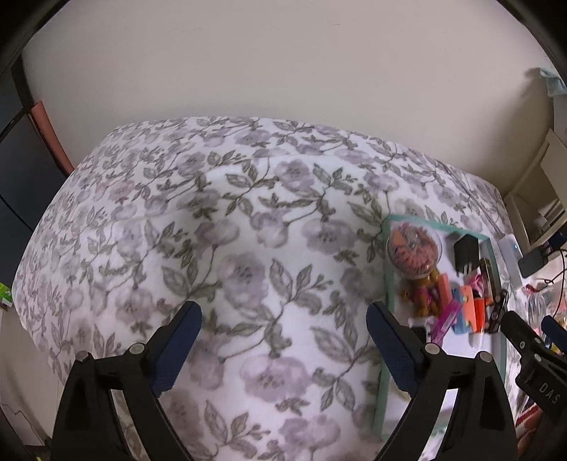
- What is the depth value of the floral desk located at (x=230, y=213)? In centimetres, please. Tell me briefly.
- The distance from the camera to the floral desk located at (x=230, y=213) is 32.1cm.
